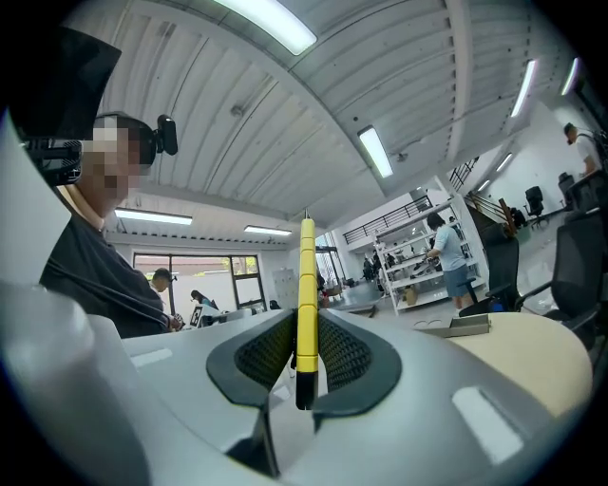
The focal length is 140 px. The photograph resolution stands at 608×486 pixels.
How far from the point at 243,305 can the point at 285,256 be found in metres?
2.276

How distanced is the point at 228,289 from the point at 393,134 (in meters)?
5.008

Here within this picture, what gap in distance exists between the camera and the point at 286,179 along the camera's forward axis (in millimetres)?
2192

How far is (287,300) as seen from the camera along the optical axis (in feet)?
13.479

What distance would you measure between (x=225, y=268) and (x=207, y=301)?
1.498 m

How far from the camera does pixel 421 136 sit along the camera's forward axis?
64.58 inches

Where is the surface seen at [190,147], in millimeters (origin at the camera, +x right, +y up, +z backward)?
(-1254, 1024, -1176)

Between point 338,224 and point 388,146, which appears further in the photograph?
point 338,224

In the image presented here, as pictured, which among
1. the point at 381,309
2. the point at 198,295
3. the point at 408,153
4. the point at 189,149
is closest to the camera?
the point at 189,149

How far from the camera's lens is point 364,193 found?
3.150 metres

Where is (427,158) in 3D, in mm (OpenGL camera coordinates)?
(2567, 1689, -2199)

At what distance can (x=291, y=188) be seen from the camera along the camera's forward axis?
7.973 feet

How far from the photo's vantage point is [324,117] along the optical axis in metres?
1.160

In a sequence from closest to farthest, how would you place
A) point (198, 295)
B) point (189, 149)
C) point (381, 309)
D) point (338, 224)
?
point (189, 149) → point (198, 295) → point (381, 309) → point (338, 224)

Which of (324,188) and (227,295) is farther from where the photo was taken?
(227,295)

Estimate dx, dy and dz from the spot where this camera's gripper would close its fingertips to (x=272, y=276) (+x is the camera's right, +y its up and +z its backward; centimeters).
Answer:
(-93.9, -105.2, -406.3)

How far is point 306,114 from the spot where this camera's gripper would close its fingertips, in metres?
1.799

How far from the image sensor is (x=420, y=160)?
2242mm

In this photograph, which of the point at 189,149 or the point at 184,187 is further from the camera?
the point at 184,187

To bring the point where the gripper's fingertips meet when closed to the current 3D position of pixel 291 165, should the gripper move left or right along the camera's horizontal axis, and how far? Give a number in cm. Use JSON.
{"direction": "left", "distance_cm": 17.4}

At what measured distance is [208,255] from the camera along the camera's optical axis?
11.839 feet

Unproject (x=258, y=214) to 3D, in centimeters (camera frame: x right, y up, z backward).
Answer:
(-85.5, 49.4, -264.3)

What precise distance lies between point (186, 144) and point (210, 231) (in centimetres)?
229.5

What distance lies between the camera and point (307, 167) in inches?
80.40

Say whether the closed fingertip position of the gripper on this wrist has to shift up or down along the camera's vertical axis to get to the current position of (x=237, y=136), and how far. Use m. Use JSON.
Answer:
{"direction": "up", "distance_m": 1.182}

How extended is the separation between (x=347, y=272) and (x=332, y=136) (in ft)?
18.056

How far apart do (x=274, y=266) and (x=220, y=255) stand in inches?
69.85
